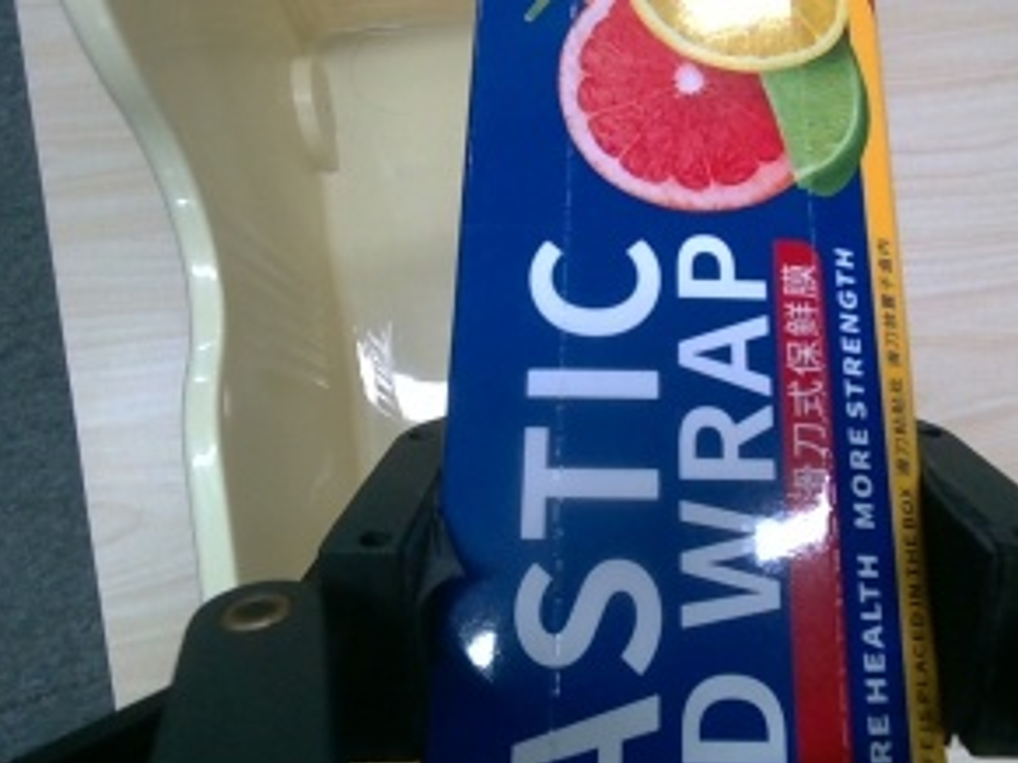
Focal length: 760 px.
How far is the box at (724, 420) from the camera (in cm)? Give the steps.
Actual size: about 5.4 cm
Opposite edges: (446, 420), (914, 420)
Size in pixels = 914 - 446 = 468 px
Depth = focal length * actual size / size in pixels = 760 * 5.4 / 468 = 8.8 cm
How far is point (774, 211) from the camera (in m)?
0.093
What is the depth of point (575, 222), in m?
0.093
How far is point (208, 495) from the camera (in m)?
0.207
